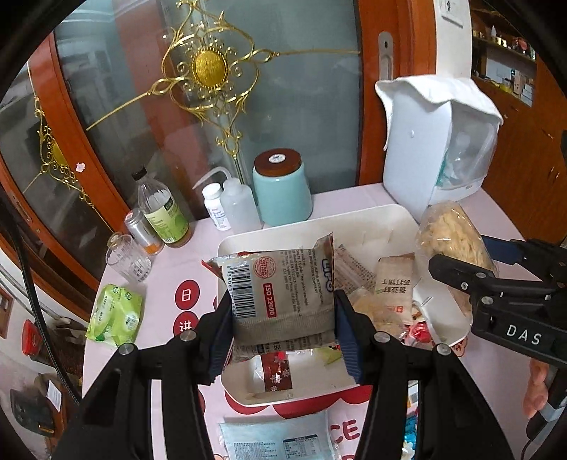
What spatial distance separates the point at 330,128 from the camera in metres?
0.430

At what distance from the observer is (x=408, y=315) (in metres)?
0.240

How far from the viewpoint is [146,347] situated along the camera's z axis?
1.012 ft

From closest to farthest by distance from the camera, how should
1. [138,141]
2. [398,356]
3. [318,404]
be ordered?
[398,356] < [318,404] < [138,141]

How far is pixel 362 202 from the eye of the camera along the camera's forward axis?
470mm

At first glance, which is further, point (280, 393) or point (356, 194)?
point (356, 194)

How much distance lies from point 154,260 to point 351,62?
606mm

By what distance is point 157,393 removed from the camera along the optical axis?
0.827 ft

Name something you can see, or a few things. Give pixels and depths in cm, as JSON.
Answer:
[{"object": "white appliance", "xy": [425, 156], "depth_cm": 29.2}, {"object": "green packet", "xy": [115, 315], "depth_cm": 31.2}, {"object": "barcode", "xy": [242, 291], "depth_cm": 10.1}, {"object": "white tray", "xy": [386, 221], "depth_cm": 35.5}, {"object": "teal jar", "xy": [282, 189], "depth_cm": 37.4}]

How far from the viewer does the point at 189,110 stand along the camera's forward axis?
1.096 ft

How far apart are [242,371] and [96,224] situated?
62.5cm

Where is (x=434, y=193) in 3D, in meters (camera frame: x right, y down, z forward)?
(0.274, -0.084, 0.314)

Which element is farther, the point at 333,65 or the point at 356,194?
the point at 356,194

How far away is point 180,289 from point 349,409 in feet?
1.177

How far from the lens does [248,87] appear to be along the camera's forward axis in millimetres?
329

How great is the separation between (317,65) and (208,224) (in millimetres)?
422

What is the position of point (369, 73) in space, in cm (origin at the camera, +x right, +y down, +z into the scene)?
(17.7, -33.7, 31.9)

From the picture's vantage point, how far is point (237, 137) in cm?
40.6
